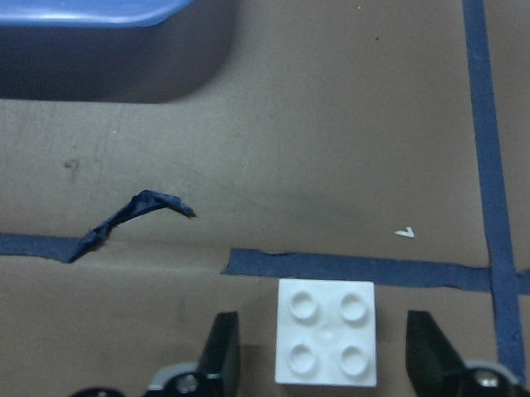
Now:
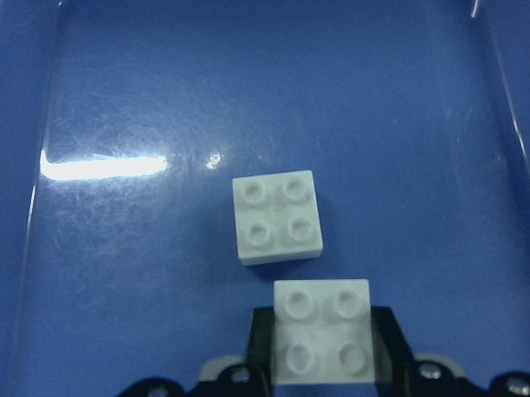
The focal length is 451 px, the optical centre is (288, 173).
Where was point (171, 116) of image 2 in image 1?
out of view
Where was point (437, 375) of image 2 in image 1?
on the gripper
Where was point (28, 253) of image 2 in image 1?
out of view
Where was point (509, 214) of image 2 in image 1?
out of view
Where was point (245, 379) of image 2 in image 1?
on the gripper
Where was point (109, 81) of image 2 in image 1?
out of view
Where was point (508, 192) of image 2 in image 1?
out of view
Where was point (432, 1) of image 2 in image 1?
out of view
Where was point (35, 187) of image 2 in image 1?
out of view
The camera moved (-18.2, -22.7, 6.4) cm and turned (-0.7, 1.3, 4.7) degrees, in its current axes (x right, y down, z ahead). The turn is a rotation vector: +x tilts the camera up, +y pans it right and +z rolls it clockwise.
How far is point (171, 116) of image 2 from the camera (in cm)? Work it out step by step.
In image 1: out of view, so can't triangulate
Estimated depth ≈ 20.8 cm
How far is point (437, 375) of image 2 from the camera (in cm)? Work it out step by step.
In image 1: it moves with the camera, so can't triangulate
Estimated depth ≈ 11.1 cm
